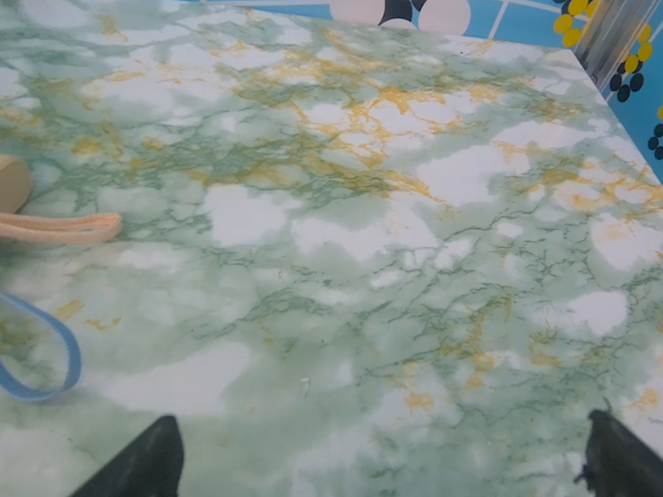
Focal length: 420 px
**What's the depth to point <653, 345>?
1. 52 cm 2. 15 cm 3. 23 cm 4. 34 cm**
3

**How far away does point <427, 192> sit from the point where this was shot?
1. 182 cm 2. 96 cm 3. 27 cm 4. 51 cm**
3

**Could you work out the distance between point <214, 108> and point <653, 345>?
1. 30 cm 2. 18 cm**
1

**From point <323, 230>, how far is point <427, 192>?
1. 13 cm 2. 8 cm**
2

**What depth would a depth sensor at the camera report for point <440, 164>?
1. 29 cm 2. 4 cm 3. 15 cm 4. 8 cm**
1

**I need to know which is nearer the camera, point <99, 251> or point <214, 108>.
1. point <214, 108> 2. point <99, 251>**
2

